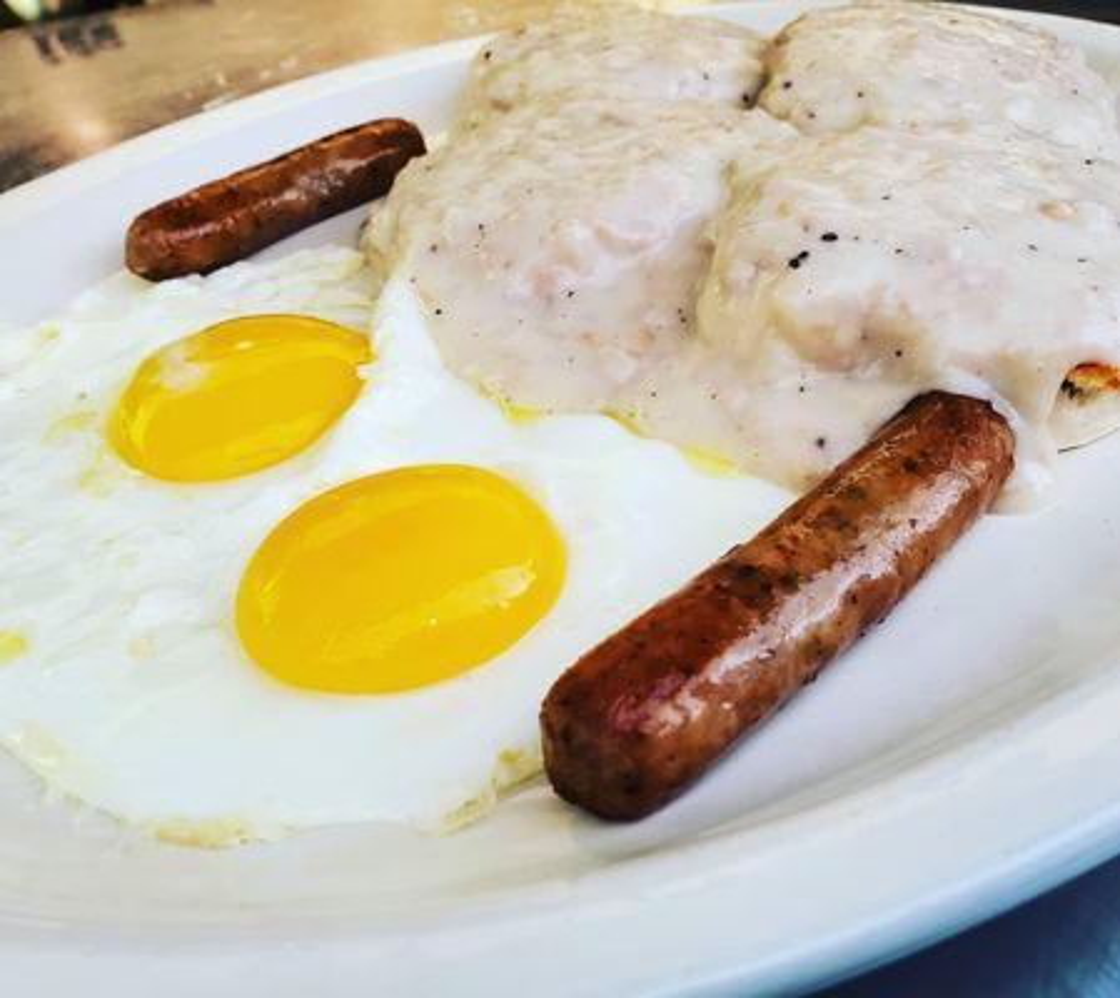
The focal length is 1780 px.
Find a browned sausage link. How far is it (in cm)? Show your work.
Location: (772, 612)
Edge pixels: (557, 792), (1001, 417)
Apparent size = √((1001 - 557)² + (792 - 417)²) = 581 px
Actual size ≈ 7.8 cm
Distance = focal length × actual size / apparent size = 1780 × 7.8 / 581 = 23.9 cm
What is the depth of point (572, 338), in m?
0.32
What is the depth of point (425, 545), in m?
0.27
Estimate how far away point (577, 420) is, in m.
0.30
